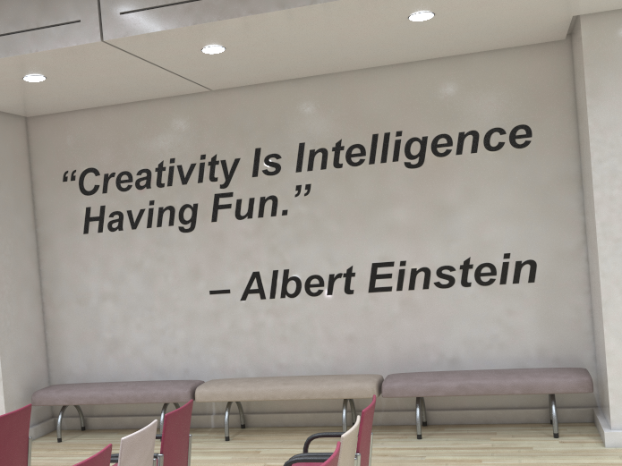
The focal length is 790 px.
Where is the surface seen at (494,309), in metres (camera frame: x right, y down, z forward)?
(1.74, 0.72, 7.61)

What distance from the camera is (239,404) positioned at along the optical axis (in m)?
8.02

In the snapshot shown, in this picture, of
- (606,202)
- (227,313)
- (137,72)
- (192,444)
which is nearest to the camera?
(606,202)

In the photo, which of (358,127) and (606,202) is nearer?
(606,202)

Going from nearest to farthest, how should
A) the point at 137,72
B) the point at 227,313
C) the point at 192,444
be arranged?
the point at 137,72
the point at 192,444
the point at 227,313

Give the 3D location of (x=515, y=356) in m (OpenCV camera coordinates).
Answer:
(1.92, 1.17, 7.57)

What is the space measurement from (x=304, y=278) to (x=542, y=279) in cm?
228

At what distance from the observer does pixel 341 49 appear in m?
6.94

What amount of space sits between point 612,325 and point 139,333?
4.72 meters

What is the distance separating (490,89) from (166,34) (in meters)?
3.23

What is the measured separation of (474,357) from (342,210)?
1912 millimetres

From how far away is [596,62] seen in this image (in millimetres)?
6575

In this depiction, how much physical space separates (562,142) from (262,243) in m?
3.03

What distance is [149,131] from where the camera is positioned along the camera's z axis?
8414mm

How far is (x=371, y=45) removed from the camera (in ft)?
22.6

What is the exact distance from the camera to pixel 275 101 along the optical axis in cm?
809

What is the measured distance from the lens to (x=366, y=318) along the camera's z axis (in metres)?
7.90

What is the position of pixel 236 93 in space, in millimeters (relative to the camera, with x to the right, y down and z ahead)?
(-766, -1435, 8184)

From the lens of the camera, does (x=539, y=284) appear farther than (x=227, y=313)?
No

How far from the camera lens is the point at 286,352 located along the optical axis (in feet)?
26.5

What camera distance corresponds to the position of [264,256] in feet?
26.7

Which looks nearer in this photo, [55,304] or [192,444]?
[192,444]

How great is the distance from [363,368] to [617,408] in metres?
2.39
